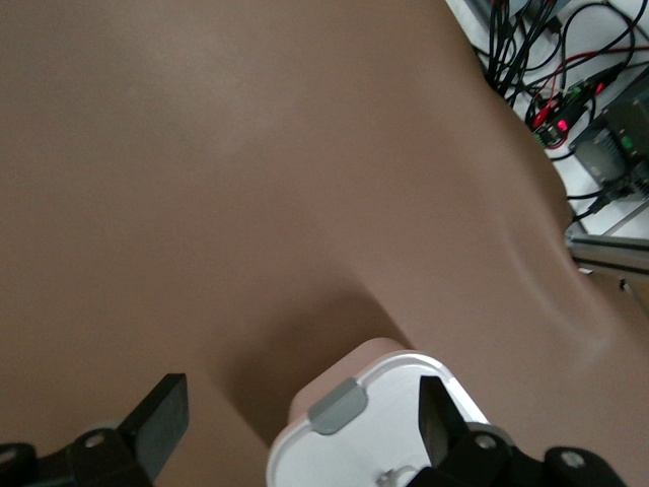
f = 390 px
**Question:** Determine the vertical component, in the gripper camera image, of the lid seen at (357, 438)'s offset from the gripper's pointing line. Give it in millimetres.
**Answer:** 168 mm down.

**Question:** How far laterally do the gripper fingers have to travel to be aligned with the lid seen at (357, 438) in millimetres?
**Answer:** 42 mm right.

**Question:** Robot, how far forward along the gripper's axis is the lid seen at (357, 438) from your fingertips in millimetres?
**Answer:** 248 mm.

